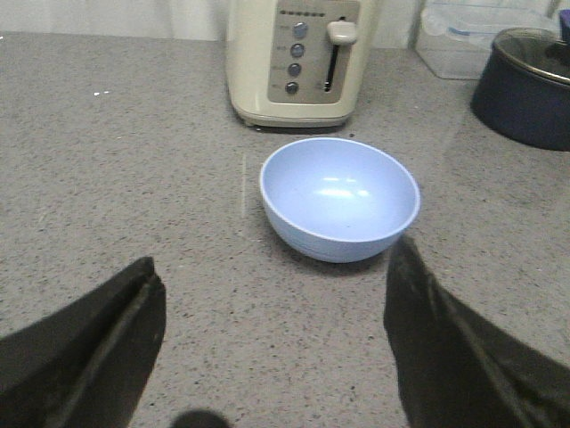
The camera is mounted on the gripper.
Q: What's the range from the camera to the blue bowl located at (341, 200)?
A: About 41.3 centimeters
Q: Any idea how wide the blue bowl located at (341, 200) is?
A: About 12.7 centimeters
